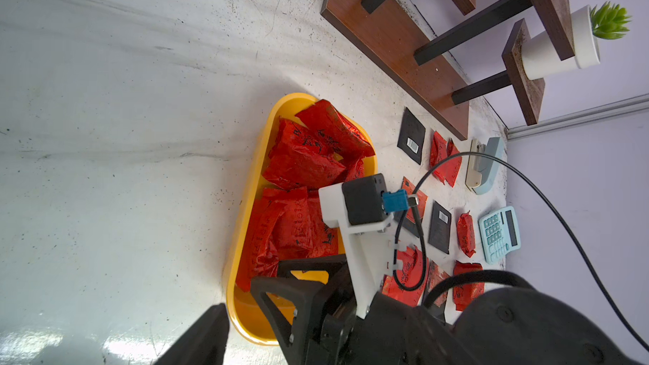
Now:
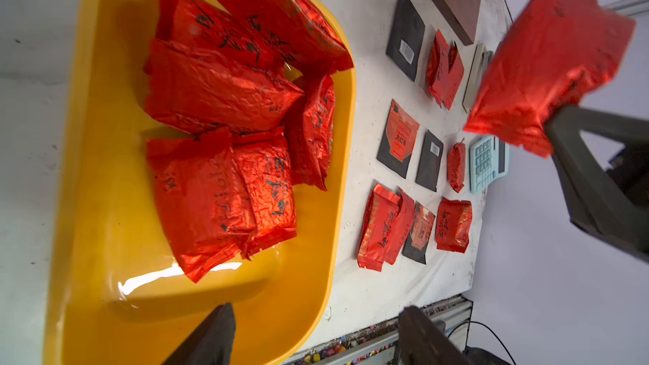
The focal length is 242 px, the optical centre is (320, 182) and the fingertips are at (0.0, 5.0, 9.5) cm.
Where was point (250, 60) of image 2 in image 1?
[318, 151]
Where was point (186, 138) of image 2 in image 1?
[282, 190]
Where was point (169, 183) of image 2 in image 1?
[272, 213]
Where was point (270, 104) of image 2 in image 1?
[328, 173]
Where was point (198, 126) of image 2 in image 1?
[289, 184]
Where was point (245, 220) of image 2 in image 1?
[308, 241]
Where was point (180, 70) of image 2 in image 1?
[289, 155]
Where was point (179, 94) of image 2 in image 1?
[283, 167]
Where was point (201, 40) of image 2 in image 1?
[295, 141]
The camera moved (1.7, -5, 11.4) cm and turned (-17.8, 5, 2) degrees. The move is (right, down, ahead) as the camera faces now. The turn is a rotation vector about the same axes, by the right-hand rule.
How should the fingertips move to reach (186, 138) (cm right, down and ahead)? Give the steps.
Match in image 1: (282, 190)
Lens distortion: small
Corrected for the turn = (282, 190) rotated by (17.8, -5, -2) degrees = (257, 114)
Shift in x = 257 - 186 = 71 px
Pixels from centre = 257 - 320 = -63 px
Depth = (focal length * move right - pixels from centre * move ahead) / shift = (242 * 1.7 - (-63) * 11.4) / 71 = (411.4 - (-718.2)) / 71 = 1129.6 / 71 = 15.9 cm
Right of the camera = (x - centre x) * depth / focal length = (186 - 320) * 15.9 / 242 = -8.8 cm
Down from the camera = (y - centre y) * depth / focal length = (138 - 182) * 15.9 / 242 = -2.9 cm
From the fingertips = (right, down, depth) - fingertips = (-8.8, -2.9, 15.9) - (0.0, 5.0, 9.5) = (-8.8, -7.9, 6.4) cm
Would closing now pinch that exact spot? no
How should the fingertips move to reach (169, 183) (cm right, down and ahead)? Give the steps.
Match in image 1: (272, 213)
Lens distortion: small
Corrected for the turn = (272, 213) rotated by (17.8, -5, -2) degrees = (249, 139)
Shift in x = 249 - 169 = 80 px
Pixels from centre = 249 - 320 = -71 px
Depth = (focal length * move right - pixels from centre * move ahead) / shift = (242 * 1.7 - (-71) * 11.4) / 80 = (411.4 - (-809.4)) / 80 = 1220.8 / 80 = 15.3 cm
Right of the camera = (x - centre x) * depth / focal length = (169 - 320) * 15.3 / 242 = -9.5 cm
Down from the camera = (y - centre y) * depth / focal length = (183 - 182) * 15.3 / 242 = 0.1 cm
From the fingertips = (right, down, depth) - fingertips = (-9.5, 0.1, 15.3) - (0.0, 5.0, 9.5) = (-9.5, -4.9, 5.8) cm
Would closing now pinch that exact spot? no
